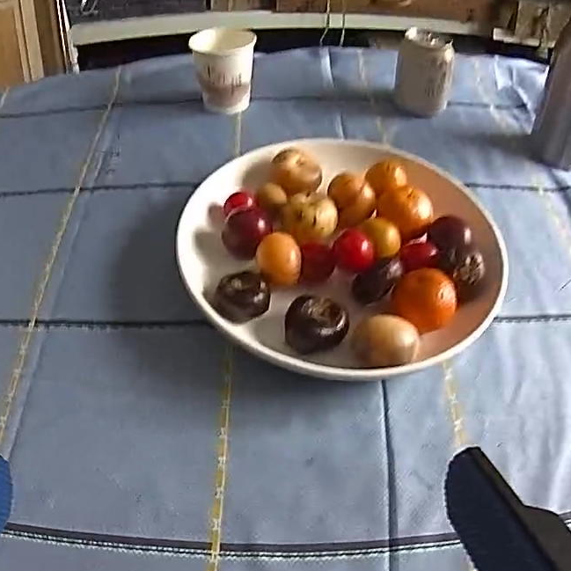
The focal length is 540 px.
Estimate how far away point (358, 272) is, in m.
0.38
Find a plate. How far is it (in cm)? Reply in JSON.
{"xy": [202, 259], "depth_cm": 41.6}
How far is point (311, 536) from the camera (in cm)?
29.8
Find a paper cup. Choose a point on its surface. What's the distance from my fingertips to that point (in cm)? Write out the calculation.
Where the fingertips would meet: at (226, 447), depth ≈ 13.1 cm
Paper cup: at (223, 53), depth ≈ 51.9 cm
Forward = object depth − fingertip depth = 51.9 − 13.1 = 38.8 cm
Right of the fingertips ≈ -0.4 cm
Down from the fingertips ≈ -29.7 cm
Straight-line distance = √(forward² + right² + down²) = √(38.8² + (-0.4)² + (-29.7)²) = 48.9 cm
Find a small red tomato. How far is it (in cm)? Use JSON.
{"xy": [355, 252], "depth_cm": 37.5}
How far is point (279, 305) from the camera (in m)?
0.40
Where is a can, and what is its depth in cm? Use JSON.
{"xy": [422, 56], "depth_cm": 51.4}
